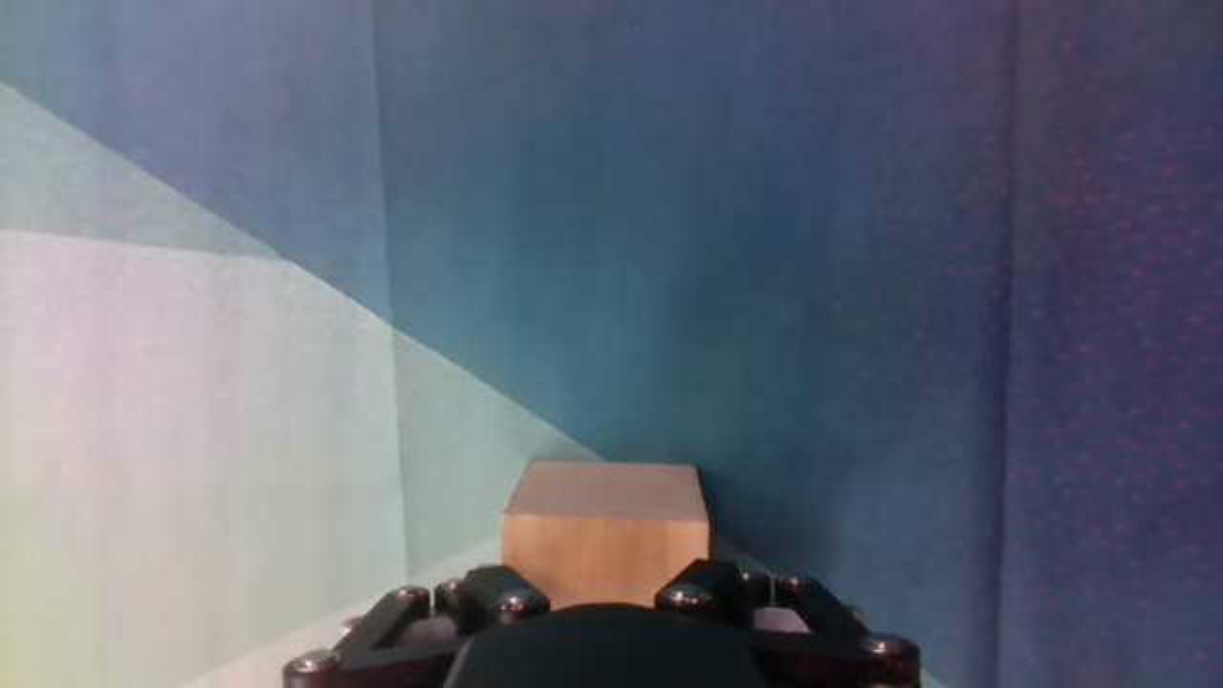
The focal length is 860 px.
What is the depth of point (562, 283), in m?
0.286
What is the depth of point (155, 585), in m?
0.300
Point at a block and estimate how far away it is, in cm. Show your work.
Position in the image: (604, 522)
Opposite edges: (501, 533), (707, 539)
Span in the image = √((707 - 501)² + (539 - 533)²) = 206 px
True span ≈ 5.6 cm
Depth = focal length × true span / span in the image = 860 × 5.6 / 206 = 23.4 cm
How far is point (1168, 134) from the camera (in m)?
0.278
